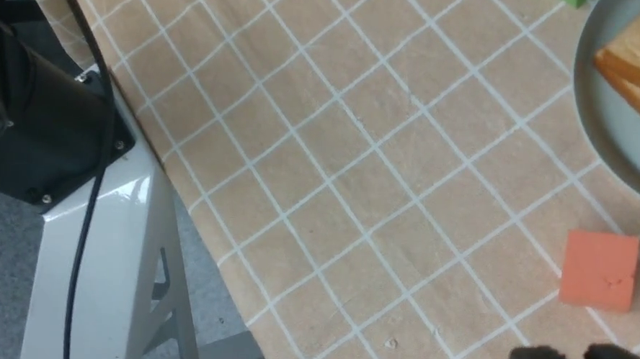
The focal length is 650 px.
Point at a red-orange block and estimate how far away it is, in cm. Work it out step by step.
Position in the image: (600, 253)
Endpoints: (594, 306), (604, 233)
Size in pixels = sqrt((604 - 594)**2 + (306 - 233)**2) = 74 px
True size ~ 3.9 cm
Distance from the camera = focal length * true size / size in pixels = 650 * 3.9 / 74 = 34.3 cm
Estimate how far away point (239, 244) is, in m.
0.457
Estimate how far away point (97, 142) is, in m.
0.492
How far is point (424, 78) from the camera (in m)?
0.437
